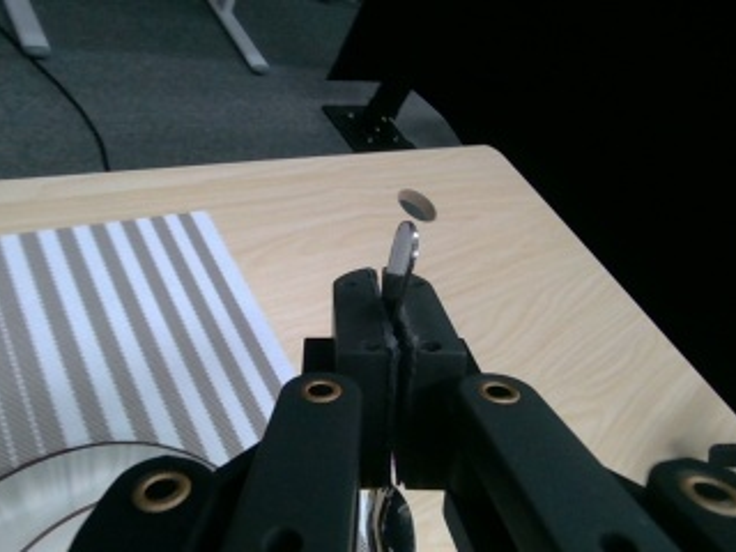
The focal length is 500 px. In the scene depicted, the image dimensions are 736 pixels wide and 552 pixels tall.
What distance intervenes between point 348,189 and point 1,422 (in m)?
0.364

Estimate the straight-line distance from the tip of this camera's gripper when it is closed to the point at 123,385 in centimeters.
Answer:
24.4

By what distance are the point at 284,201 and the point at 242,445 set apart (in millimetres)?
235

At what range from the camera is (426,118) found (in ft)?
6.940

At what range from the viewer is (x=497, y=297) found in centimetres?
53.2

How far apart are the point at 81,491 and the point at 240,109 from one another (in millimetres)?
1601

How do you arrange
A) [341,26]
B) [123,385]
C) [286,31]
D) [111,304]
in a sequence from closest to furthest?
[123,385] < [111,304] < [286,31] < [341,26]

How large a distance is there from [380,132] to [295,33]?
707 millimetres

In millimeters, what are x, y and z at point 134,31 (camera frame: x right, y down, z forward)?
(-800, -841, 1652)

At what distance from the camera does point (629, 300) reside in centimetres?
66.3

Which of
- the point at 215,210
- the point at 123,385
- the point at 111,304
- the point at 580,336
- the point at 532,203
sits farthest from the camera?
the point at 532,203

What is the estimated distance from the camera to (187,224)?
0.393 meters

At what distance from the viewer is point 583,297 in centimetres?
61.2

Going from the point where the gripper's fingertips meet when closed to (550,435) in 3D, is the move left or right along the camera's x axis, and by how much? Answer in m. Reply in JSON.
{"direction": "right", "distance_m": 0.021}

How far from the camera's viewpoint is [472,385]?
0.074m

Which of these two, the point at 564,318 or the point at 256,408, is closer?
the point at 256,408

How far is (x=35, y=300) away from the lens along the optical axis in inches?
11.79

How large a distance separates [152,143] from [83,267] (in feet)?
3.898

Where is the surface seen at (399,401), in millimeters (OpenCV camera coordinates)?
(5, 21, 83)

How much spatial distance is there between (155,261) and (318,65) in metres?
1.948

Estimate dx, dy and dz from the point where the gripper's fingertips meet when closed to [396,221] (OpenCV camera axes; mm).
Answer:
(28, -64, 415)

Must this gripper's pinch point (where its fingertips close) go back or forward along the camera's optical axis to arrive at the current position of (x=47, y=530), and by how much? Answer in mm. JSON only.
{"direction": "forward", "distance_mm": 110}

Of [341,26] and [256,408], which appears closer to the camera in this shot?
[256,408]

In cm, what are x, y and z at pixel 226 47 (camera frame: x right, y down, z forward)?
(-53.7, -86.9, 185.5)

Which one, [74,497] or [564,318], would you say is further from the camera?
[564,318]

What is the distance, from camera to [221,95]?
1.656 m

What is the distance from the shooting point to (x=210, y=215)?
41.2cm
